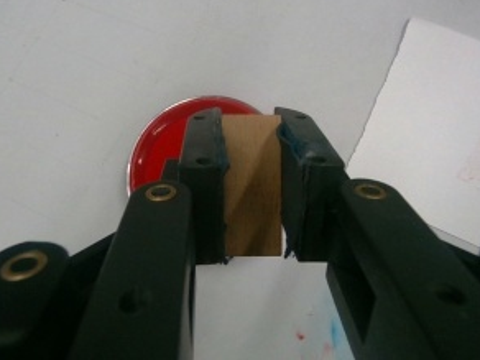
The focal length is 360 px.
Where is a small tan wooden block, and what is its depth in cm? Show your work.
Location: (253, 175)
Edge pixels: (251, 115), (253, 255)
Size in pixels = √((253 − 251)² + (255 − 115)²) = 140 px
Real size ≈ 3.8 cm
Distance from the camera = focal length × real size / size in pixels = 360 × 3.8 / 140 = 9.8 cm
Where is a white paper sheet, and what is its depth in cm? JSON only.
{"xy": [469, 140], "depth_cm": 17.8}
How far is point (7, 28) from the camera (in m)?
0.217
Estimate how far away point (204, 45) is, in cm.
20.4
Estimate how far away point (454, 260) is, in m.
0.056
